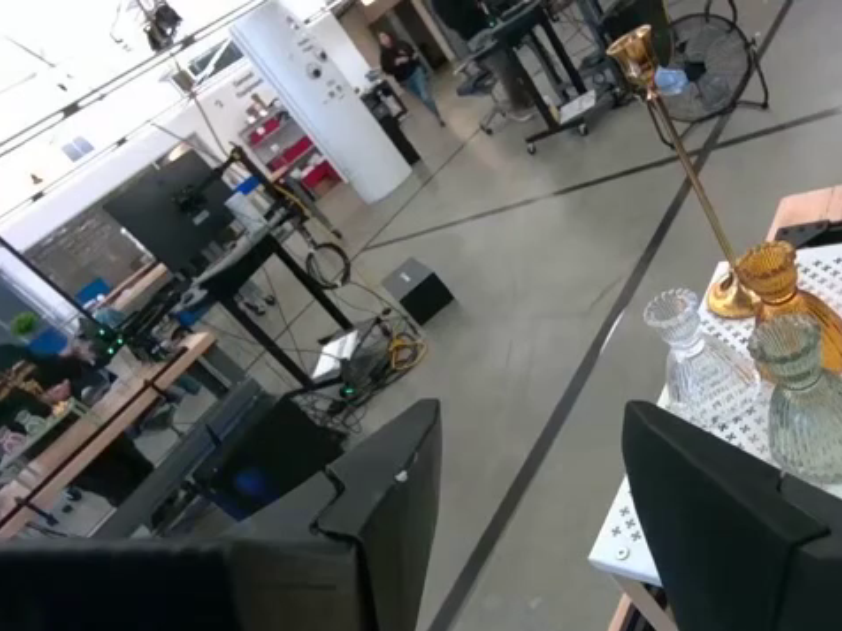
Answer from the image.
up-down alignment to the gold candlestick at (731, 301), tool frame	95 mm down.
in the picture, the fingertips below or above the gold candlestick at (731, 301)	Below.
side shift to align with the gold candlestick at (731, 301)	203 mm right.
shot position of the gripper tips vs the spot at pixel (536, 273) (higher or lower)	Lower.
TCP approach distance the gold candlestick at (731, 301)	374 mm.
